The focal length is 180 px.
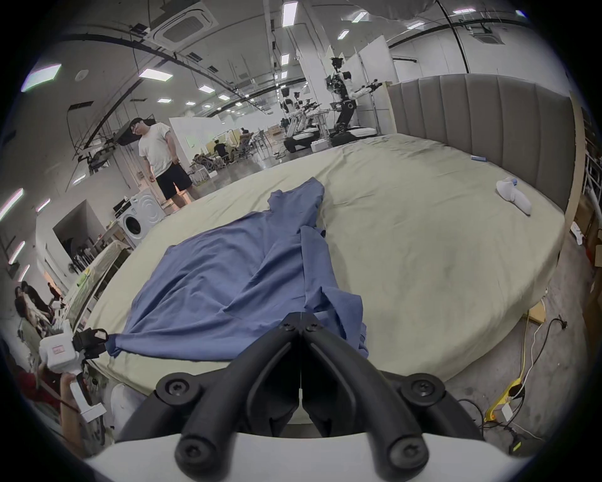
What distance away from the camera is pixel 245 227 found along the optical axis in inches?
18.05

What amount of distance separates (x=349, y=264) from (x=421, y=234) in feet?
0.47

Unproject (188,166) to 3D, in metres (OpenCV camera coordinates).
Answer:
(-4.615, -3.074, 5.957)

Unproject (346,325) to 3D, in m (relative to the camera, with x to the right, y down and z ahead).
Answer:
(0.044, 0.081, 0.157)

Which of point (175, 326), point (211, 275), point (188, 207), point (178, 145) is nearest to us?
point (175, 326)

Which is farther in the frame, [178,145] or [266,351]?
[178,145]

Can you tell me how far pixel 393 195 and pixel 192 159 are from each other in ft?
26.33

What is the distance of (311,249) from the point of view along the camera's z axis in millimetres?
284

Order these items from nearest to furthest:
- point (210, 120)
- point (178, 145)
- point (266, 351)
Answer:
point (266, 351) → point (178, 145) → point (210, 120)

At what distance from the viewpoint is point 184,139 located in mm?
5634

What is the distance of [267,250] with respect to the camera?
1.160ft

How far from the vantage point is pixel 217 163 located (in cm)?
610.3

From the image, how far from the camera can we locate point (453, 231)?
24.6 centimetres

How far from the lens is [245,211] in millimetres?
582

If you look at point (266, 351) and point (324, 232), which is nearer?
point (266, 351)

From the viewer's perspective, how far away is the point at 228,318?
9.72 inches

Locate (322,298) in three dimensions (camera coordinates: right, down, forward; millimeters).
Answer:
(24, 64, 193)

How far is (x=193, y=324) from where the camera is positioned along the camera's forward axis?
24.5 cm

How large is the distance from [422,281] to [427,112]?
0.93 m

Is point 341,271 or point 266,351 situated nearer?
point 266,351

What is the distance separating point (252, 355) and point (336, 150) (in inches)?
41.75

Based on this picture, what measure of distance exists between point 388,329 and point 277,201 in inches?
16.68

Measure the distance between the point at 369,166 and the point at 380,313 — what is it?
54.3cm
